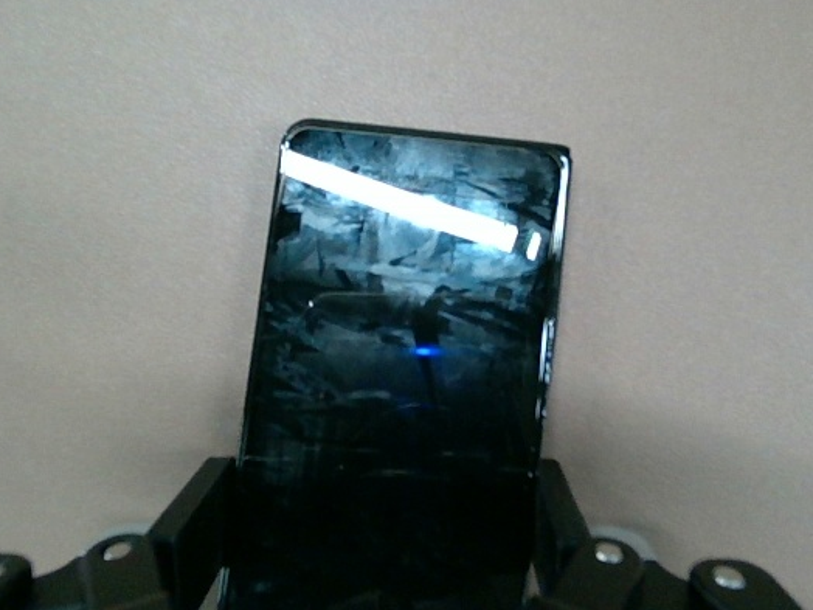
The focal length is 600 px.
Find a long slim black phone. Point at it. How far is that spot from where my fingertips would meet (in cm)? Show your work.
Where the fingertips would meet: pixel (386, 483), depth ≈ 16.4 cm
Long slim black phone: pixel (407, 317), depth ≈ 14.2 cm
Forward = object depth - fingertip depth = 14.2 - 16.4 = -2.2 cm
Right of the fingertips ≈ 0.6 cm
Down from the fingertips ≈ -4.7 cm
Distance = sqrt(forward^2 + right^2 + down^2) = sqrt((-2.2)^2 + 0.6^2 + (-4.7)^2) = 5.2 cm
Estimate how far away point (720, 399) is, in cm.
15.1
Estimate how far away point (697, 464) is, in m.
0.150
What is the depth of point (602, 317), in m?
0.152
